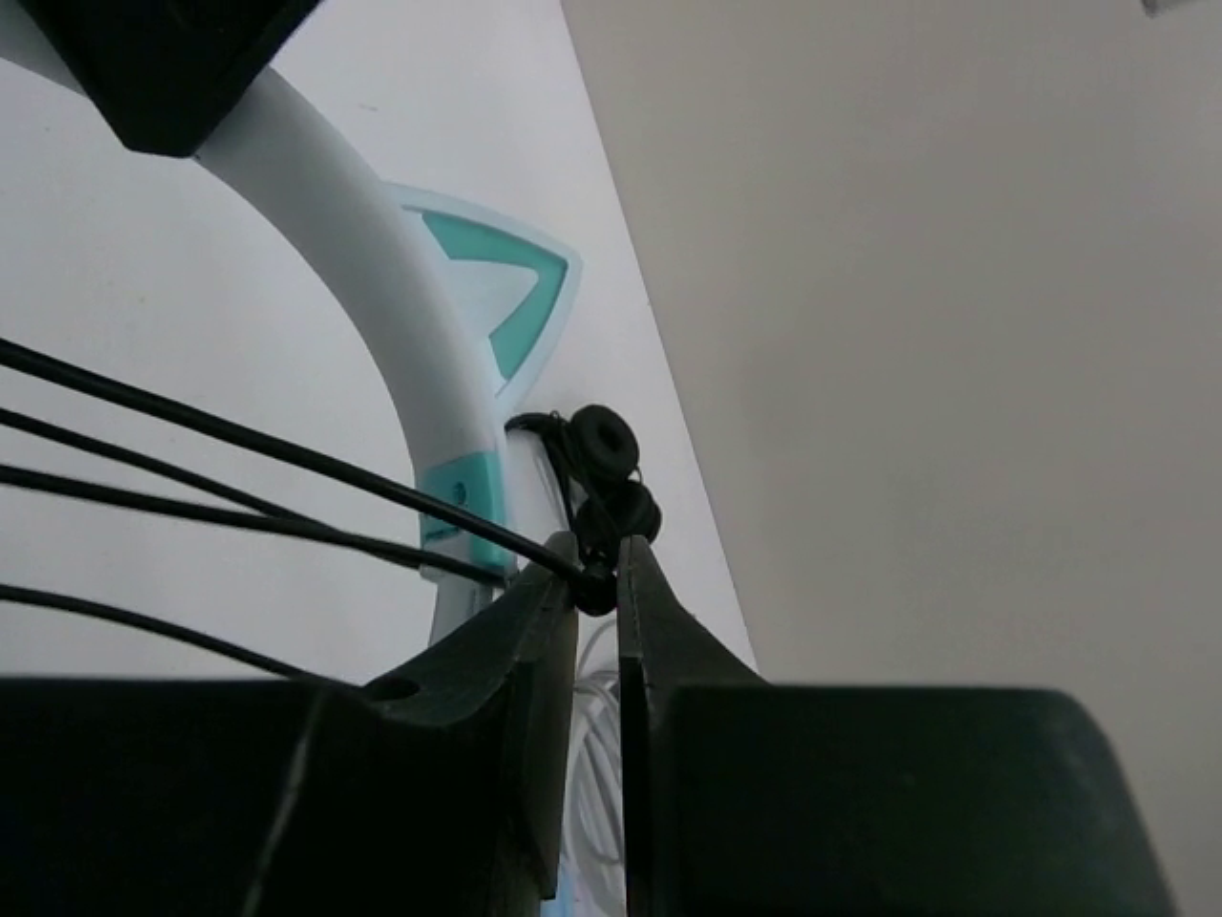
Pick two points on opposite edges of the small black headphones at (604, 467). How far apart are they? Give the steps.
True size ≈ 7.4 cm
Edge pixels: (562, 493), (639, 447)
Size in the image = sqrt((639 - 562)^2 + (493 - 447)^2) = 90 px
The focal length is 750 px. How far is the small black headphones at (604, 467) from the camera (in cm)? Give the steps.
Distance = focal length * true size / size in the image = 750 * 7.4 / 90 = 61.7 cm
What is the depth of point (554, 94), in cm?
73.7
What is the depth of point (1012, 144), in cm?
60.3
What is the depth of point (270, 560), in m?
0.405
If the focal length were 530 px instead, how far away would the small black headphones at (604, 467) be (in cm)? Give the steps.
Distance = focal length * true size / size in the image = 530 * 7.4 / 90 = 43.6 cm
